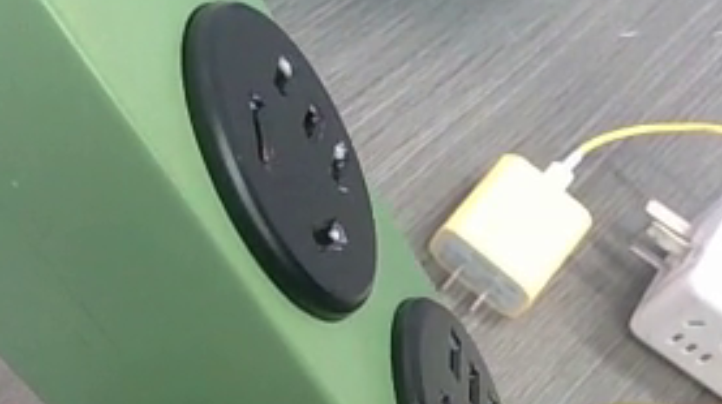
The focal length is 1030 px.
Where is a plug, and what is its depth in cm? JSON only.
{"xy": [514, 230], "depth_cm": 36.4}
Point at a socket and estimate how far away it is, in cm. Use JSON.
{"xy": [272, 131], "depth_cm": 10.3}
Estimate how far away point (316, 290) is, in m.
0.101
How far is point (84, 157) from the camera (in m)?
0.087
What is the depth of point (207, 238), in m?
0.092
